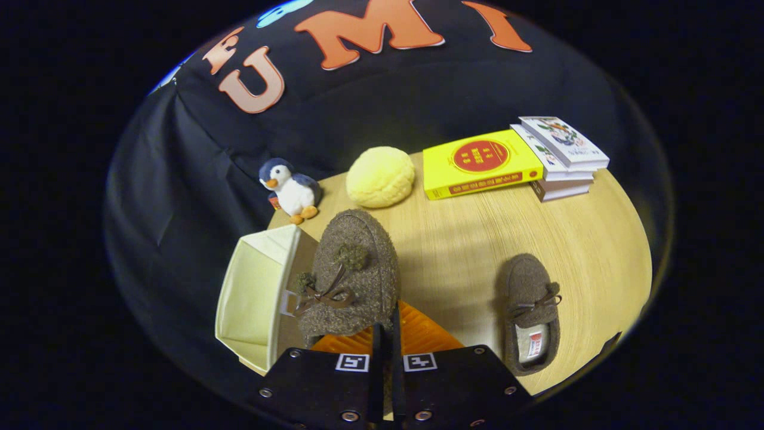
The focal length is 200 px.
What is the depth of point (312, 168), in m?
0.762
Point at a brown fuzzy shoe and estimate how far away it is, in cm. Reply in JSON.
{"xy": [352, 275], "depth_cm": 13.0}
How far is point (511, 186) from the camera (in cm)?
35.9
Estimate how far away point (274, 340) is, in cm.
16.5
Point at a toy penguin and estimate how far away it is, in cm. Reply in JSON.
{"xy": [290, 190], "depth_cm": 49.6}
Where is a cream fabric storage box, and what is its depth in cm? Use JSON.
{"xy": [253, 298], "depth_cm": 31.3}
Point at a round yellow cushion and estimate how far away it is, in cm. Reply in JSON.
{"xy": [380, 177], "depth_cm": 38.8}
